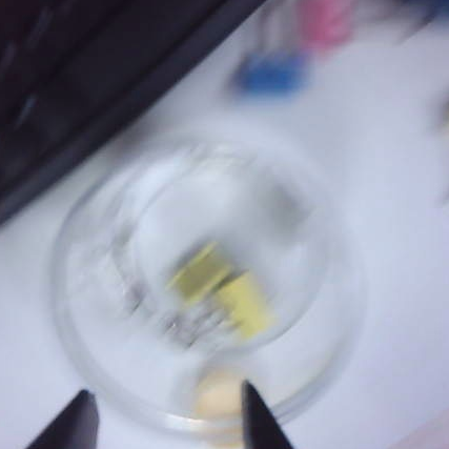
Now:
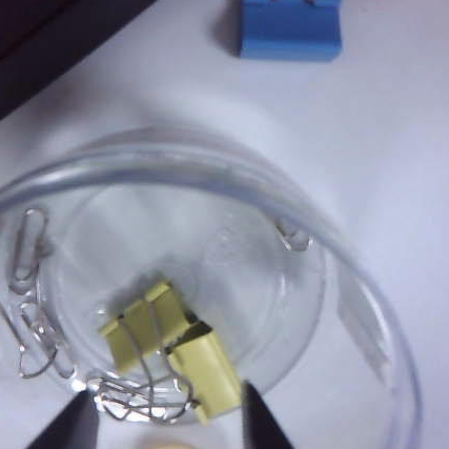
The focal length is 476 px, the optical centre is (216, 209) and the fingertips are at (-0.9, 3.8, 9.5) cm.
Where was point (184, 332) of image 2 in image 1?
[230, 272]
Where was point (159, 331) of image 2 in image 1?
[213, 273]
